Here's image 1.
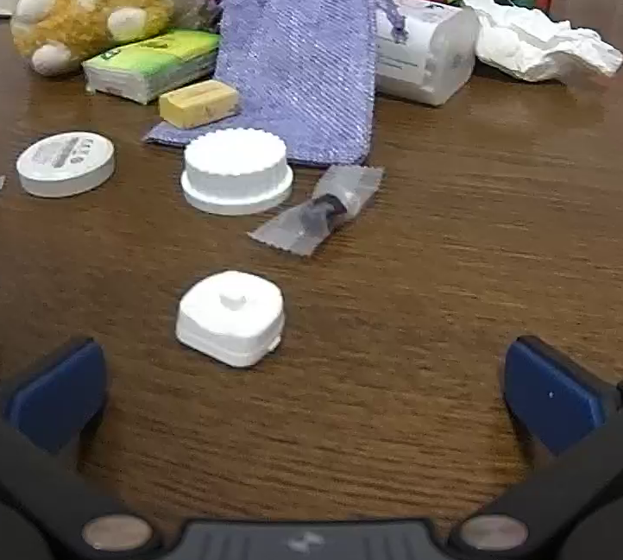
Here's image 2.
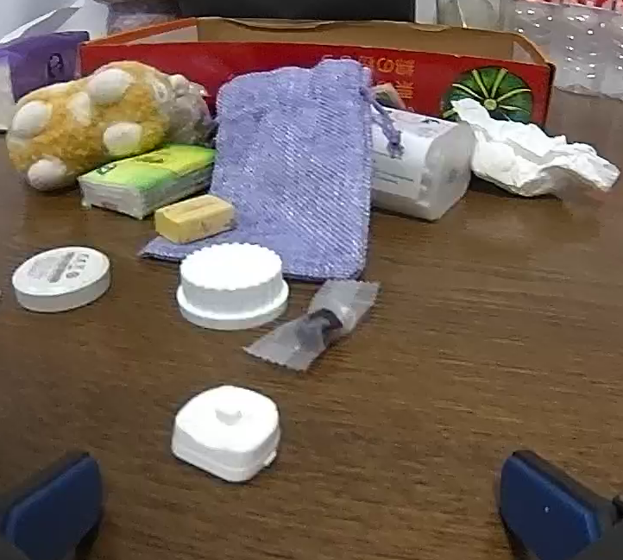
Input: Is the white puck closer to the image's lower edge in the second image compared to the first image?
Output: yes
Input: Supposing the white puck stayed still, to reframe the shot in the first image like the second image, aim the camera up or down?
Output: up
